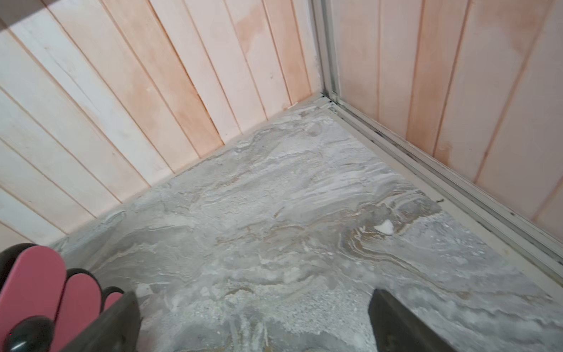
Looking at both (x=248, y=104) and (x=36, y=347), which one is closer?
(x=36, y=347)

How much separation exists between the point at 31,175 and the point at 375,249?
0.648 meters

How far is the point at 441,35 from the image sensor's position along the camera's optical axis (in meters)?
0.309

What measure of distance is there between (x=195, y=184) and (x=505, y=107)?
487mm

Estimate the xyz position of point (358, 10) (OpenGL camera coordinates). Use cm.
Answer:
(12.6, 25.9, -40.5)

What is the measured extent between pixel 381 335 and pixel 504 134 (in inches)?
12.61

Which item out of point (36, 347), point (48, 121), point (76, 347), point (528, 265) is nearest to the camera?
point (76, 347)

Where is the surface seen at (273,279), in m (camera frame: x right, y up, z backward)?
(-0.013, -0.129, -0.322)

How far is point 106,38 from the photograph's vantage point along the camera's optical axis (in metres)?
0.373

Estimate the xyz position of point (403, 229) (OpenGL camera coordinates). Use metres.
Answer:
(0.151, -0.062, -0.321)

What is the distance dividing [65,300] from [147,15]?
1.333ft

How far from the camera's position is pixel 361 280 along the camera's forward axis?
0.294 m

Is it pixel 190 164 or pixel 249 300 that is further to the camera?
pixel 190 164

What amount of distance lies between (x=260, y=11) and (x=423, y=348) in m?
0.504

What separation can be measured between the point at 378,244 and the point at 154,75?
46.3cm

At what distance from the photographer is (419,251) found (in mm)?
300

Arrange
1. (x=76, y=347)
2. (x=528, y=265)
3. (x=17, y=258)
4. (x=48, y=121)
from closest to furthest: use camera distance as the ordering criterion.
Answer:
(x=76, y=347), (x=17, y=258), (x=528, y=265), (x=48, y=121)

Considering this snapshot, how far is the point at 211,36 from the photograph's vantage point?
0.432 m

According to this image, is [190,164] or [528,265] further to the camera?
[190,164]

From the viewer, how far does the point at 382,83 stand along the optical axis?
0.444m

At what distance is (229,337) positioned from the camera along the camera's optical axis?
0.954ft

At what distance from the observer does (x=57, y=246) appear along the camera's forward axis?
1.633ft

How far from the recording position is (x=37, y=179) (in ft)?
1.466
